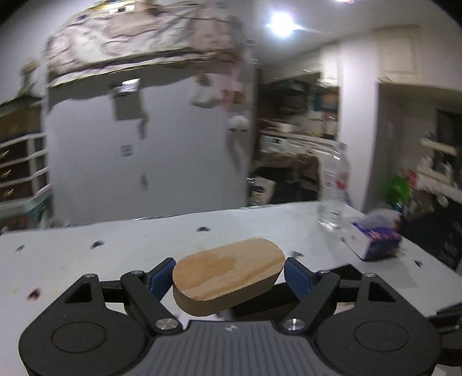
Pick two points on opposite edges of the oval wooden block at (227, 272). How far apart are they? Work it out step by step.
Real span ≈ 4.1 cm
Opposite edges: (219, 246), (238, 304)
Apparent span = sqrt((238 - 219)^2 + (304 - 246)^2) = 61 px
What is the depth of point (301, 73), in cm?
209.9
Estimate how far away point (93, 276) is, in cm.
8.6
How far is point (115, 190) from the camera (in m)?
1.003
